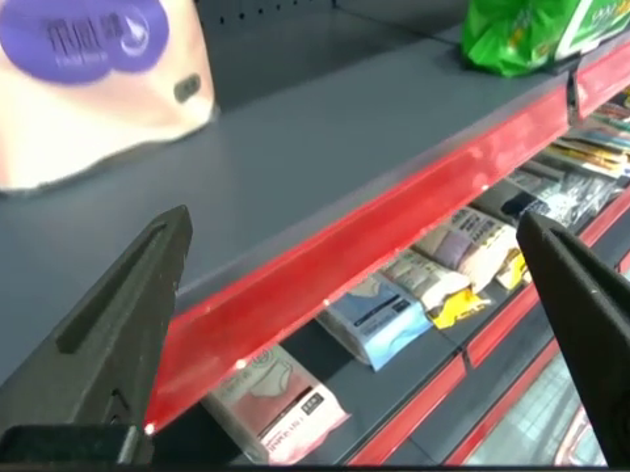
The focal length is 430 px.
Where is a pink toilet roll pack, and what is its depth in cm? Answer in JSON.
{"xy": [58, 80], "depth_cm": 23.6}
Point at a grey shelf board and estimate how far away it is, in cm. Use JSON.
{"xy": [313, 143], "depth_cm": 29.4}
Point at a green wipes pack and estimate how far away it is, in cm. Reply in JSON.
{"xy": [523, 33], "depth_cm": 35.4}
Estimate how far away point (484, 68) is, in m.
0.383
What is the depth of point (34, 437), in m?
0.063
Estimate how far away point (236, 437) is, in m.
0.569
